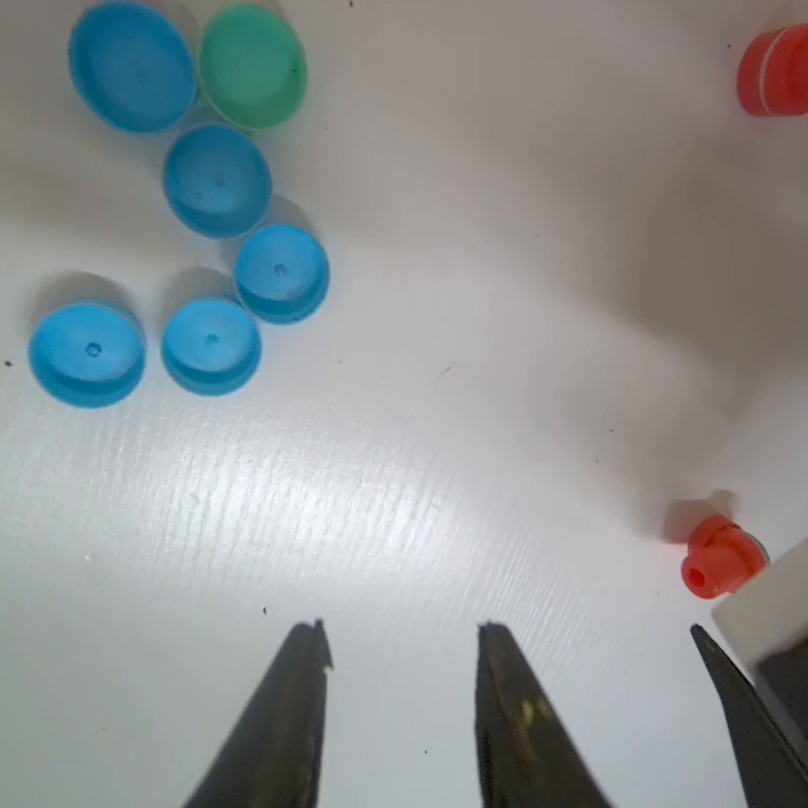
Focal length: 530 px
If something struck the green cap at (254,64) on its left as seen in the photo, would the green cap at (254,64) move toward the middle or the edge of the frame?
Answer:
the middle
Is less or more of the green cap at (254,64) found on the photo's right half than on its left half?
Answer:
less
